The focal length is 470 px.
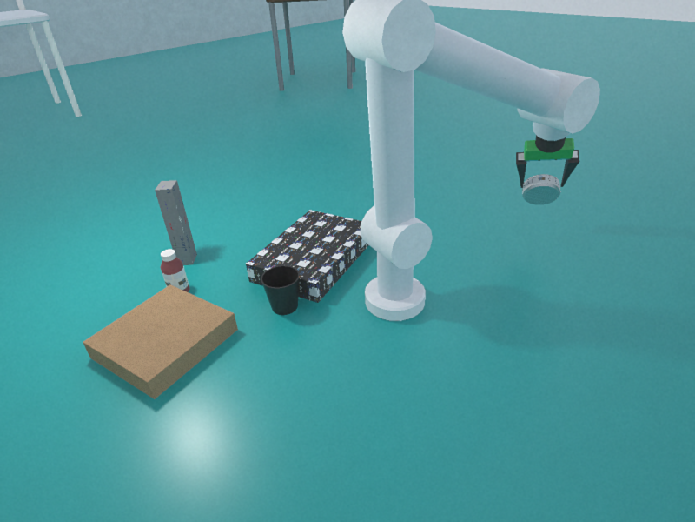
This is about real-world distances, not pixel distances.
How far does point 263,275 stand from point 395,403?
0.39 meters

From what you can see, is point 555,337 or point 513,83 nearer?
point 513,83

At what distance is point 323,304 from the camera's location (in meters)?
1.05

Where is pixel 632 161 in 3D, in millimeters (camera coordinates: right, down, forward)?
(973, -339, 1610)

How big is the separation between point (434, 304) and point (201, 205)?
2.757 ft

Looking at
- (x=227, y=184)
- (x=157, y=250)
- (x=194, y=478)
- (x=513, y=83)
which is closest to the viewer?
(x=194, y=478)

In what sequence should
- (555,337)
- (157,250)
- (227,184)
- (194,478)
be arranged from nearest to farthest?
(194,478) < (555,337) < (157,250) < (227,184)

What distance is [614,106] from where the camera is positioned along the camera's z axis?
211.0 cm

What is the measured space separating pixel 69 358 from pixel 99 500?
353 mm

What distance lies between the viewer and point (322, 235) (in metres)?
1.20

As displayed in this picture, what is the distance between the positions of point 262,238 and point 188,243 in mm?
205

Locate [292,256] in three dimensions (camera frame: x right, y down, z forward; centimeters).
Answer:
(-13.1, -1.1, 112.1)

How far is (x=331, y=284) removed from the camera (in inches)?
43.17

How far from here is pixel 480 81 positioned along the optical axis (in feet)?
2.61

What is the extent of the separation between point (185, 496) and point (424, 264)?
2.358 ft

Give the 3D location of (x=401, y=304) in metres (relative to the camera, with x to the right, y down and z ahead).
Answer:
(0.113, 0.090, 0.986)

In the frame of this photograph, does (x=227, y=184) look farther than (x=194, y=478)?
Yes

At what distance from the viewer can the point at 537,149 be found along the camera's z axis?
3.331ft

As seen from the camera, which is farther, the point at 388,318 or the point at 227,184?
the point at 227,184

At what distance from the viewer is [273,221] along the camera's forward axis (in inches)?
54.40

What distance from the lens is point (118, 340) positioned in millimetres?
919

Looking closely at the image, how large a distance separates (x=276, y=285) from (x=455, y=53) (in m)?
0.59

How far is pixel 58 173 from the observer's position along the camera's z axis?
177.0 cm
